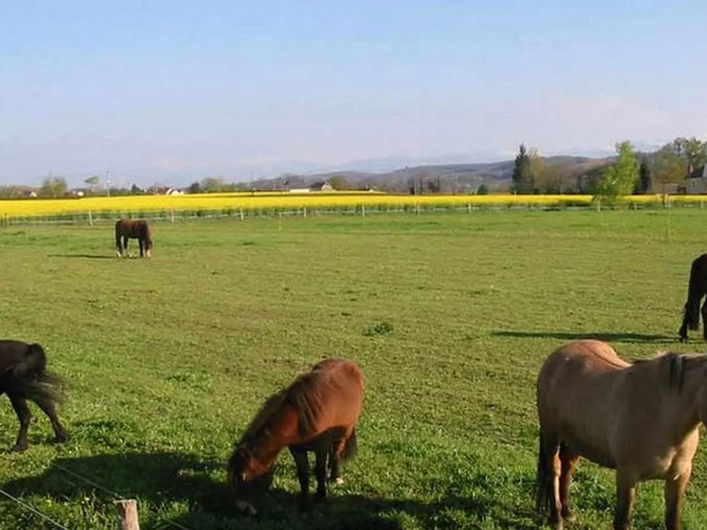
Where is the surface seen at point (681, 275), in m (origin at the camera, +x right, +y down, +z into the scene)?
(8.77, 0.29, 23.30)

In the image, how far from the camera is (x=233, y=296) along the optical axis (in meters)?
20.7

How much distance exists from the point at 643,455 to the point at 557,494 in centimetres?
103

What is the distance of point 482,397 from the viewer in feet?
35.3

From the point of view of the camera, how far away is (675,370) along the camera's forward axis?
552 cm

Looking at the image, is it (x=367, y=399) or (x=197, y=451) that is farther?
(x=367, y=399)

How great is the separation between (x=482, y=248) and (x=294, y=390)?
27315 mm

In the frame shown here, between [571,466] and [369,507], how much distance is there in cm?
159

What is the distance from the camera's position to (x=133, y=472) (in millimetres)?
7613

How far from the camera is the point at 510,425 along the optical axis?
31.2 feet

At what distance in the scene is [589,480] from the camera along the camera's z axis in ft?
24.4

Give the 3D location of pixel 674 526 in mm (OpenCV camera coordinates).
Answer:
(2135, 1739, 5802)

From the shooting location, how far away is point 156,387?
1123 cm

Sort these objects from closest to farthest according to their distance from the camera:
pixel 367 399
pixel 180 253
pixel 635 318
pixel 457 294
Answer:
1. pixel 367 399
2. pixel 635 318
3. pixel 457 294
4. pixel 180 253

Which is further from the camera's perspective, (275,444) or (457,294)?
(457,294)

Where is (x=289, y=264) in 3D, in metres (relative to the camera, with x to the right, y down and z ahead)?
(-2.08, -0.03, 28.39)

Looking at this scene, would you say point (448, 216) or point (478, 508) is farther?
point (448, 216)

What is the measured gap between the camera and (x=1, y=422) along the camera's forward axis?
30.9 ft

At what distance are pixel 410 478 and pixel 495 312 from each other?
1045cm

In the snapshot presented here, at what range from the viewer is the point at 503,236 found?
4008 cm

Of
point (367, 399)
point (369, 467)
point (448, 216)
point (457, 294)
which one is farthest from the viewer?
point (448, 216)

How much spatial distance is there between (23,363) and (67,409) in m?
1.65

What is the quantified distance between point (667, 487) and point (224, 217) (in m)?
57.1
